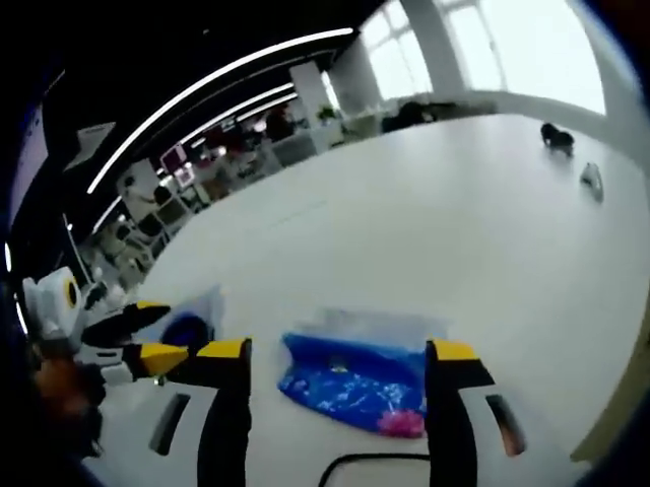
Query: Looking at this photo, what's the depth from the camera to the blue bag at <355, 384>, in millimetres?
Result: 148 millimetres.
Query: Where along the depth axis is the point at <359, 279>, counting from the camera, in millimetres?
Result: 263 millimetres.
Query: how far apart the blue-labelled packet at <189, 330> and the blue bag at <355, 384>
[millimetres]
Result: 266 millimetres.
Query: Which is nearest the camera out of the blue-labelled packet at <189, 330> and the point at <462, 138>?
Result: The blue-labelled packet at <189, 330>.
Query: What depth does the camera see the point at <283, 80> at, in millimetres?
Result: 4226 millimetres.
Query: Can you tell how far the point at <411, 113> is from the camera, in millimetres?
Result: 1962 millimetres.
